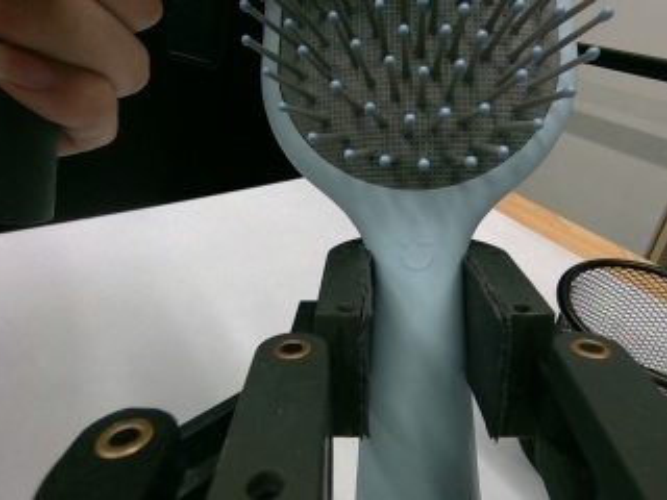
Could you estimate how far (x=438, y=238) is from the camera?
3.15 inches

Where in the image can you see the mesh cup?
[661, 321]

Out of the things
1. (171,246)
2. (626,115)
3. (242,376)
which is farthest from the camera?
(626,115)

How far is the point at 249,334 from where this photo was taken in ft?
1.05

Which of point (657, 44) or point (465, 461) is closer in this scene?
point (465, 461)

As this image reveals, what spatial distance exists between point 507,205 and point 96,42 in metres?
0.49

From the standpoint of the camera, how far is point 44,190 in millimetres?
155

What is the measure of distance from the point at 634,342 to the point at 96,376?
30.9 centimetres

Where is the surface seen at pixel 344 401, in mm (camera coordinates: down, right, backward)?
(24, 2, -73)

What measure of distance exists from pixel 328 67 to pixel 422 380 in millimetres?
60

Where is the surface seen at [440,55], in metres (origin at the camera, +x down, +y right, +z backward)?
(-0.033, 0.018, -0.076)

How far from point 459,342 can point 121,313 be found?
1.004ft

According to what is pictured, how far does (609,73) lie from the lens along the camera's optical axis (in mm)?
1254

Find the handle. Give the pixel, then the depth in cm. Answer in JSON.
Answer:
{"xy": [417, 313], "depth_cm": 8.2}

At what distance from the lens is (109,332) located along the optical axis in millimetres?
319

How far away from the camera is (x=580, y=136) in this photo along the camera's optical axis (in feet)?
4.54

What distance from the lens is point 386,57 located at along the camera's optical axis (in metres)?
0.08

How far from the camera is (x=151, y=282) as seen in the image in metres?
0.37

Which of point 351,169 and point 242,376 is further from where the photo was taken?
point 242,376
